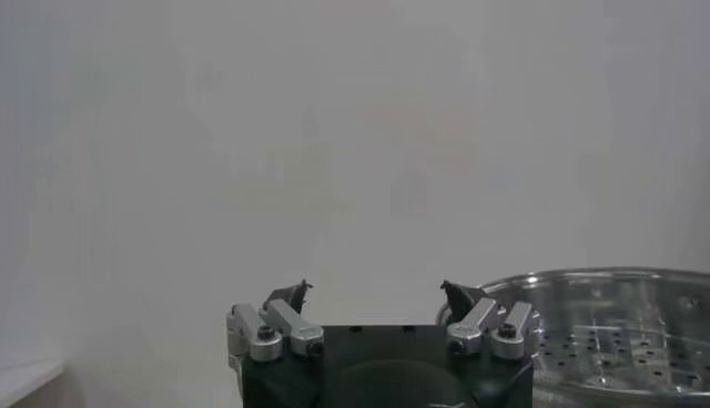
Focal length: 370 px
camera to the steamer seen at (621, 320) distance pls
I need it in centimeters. 41.8
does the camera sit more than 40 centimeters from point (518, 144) yes
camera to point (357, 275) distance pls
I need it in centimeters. 67.8
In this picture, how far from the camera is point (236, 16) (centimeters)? 61.7
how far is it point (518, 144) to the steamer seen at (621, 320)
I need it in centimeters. 35.9
